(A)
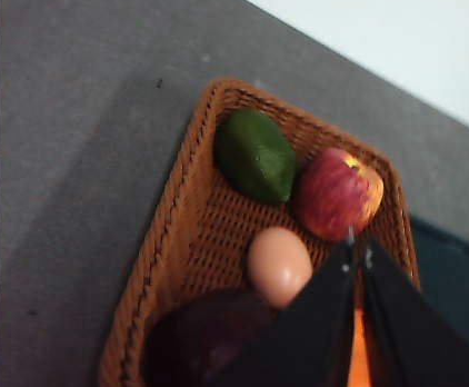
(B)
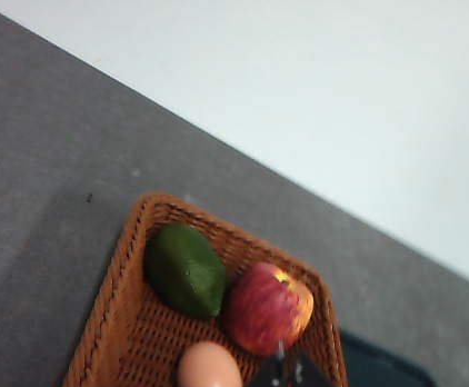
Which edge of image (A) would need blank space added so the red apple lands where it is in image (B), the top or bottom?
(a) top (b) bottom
a
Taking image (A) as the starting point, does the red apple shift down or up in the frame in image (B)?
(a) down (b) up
a
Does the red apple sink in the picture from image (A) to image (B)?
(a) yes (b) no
a
